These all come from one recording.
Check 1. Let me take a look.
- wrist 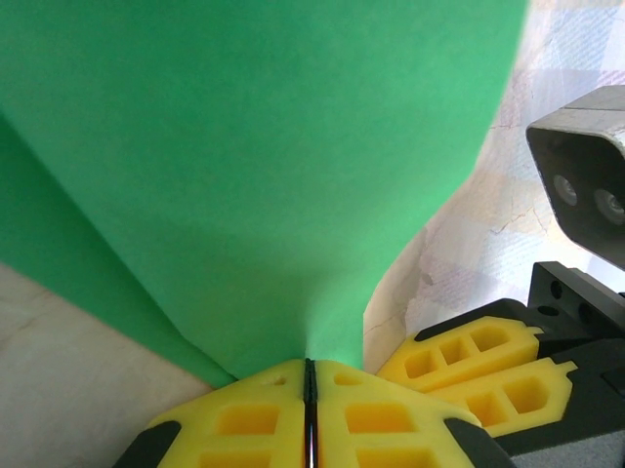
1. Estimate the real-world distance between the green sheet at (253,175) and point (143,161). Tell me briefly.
Roughly 1.9 cm in a straight line.
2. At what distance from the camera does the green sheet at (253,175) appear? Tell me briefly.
About 6.7 cm from the camera.
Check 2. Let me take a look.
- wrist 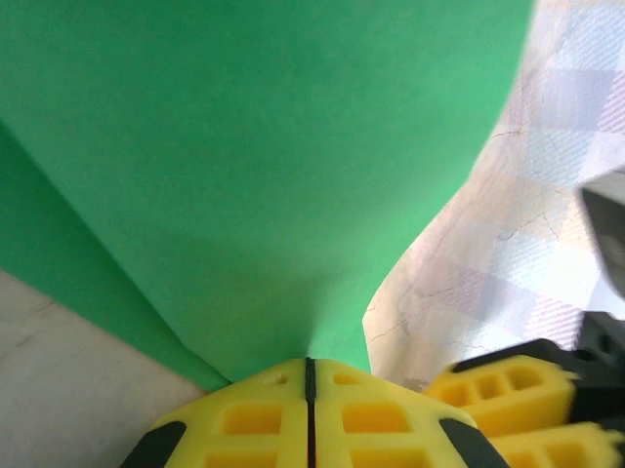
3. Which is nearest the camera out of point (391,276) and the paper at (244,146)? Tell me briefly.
I'd say the paper at (244,146).
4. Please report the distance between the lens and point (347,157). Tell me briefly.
Looks like 8.5 cm.
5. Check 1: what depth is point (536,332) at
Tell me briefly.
Roughly 11.6 cm from the viewpoint.
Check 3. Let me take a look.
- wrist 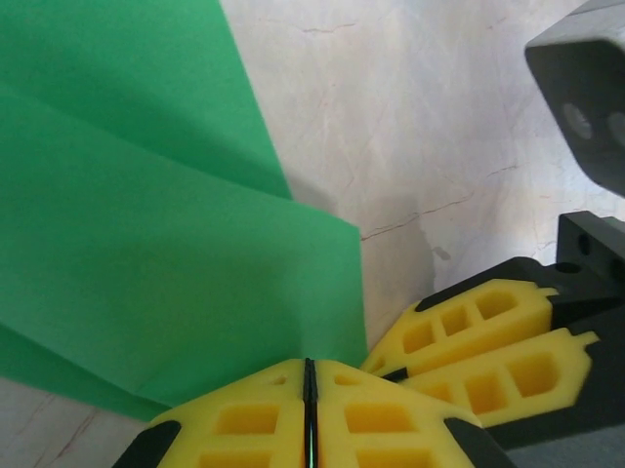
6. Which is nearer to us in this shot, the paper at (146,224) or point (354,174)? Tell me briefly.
I'd say the paper at (146,224).
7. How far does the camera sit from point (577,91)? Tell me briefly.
The depth is 9.0 cm.
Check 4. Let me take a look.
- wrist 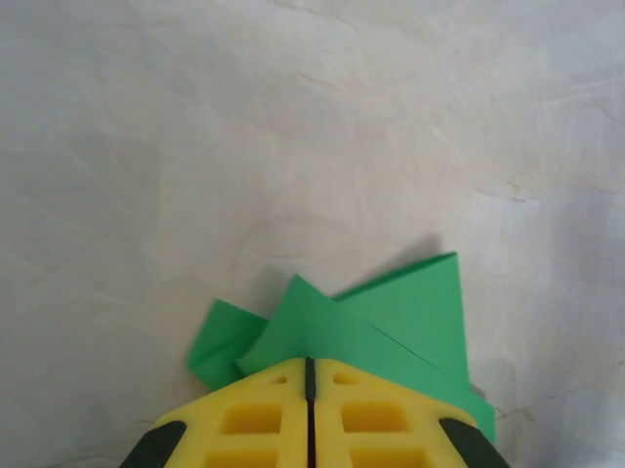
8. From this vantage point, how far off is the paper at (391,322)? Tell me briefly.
The camera is 10.4 cm from the paper at (391,322).
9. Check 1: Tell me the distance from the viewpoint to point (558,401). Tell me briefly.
Estimated at 9.3 cm.
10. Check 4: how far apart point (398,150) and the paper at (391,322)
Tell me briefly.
Roughly 4.7 cm in a straight line.
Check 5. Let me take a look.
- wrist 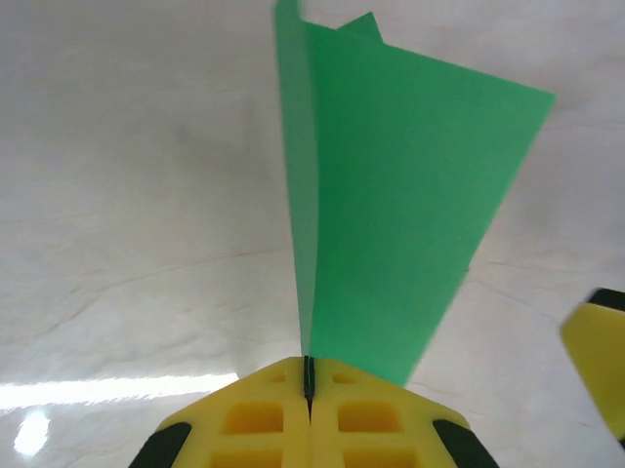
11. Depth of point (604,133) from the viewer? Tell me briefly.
Point (604,133) sits about 30.9 cm away.
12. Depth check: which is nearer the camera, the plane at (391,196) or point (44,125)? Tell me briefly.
point (44,125)
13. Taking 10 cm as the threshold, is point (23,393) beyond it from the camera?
yes
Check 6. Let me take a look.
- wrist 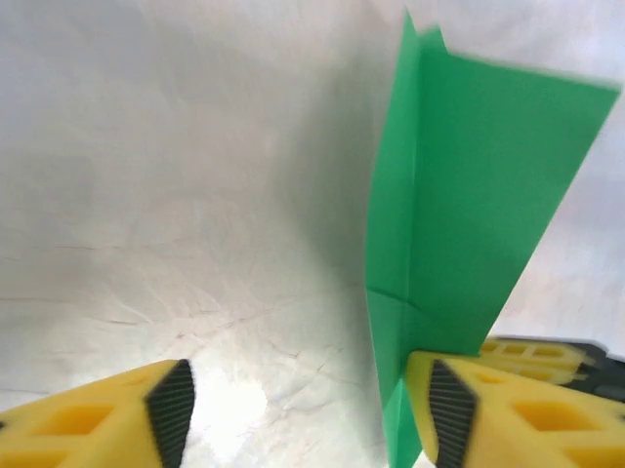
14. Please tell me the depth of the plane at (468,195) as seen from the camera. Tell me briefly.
Depth: 13.9 cm.
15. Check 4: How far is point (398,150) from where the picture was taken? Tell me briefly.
Looks like 10.4 cm.
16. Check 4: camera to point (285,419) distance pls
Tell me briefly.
Somewhere near 6.4 cm.
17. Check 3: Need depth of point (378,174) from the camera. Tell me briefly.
It's roughly 10.8 cm from the lens.
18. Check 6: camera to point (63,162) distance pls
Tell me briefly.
Roughly 10.6 cm from the viewpoint.
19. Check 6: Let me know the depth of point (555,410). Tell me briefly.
Roughly 6.9 cm.
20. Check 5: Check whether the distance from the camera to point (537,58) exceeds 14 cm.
yes
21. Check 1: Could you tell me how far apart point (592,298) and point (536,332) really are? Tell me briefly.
Approximately 2.4 cm.
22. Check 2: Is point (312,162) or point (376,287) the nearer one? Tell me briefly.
Pretty sure it's point (312,162).
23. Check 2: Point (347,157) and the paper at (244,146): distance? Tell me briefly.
2.7 cm or so.
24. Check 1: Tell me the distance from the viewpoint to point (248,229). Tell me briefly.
6.9 cm or so.
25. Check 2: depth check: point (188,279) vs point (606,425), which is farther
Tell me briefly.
I think point (606,425).
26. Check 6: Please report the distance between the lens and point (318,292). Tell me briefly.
Somewhere near 16.1 cm.
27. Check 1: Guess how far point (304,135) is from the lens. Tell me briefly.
I'd estimate 7.3 cm.
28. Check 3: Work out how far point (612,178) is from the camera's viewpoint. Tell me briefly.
Roughly 10.3 cm from the viewpoint.
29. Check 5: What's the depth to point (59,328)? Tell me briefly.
It's about 16.8 cm away.
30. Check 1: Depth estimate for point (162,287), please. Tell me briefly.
Looks like 6.2 cm.
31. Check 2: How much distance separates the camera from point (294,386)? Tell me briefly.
7.5 cm or so.
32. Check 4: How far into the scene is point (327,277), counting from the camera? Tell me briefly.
Around 9.6 cm.
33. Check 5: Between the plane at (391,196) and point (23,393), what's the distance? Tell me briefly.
20.9 cm or so.
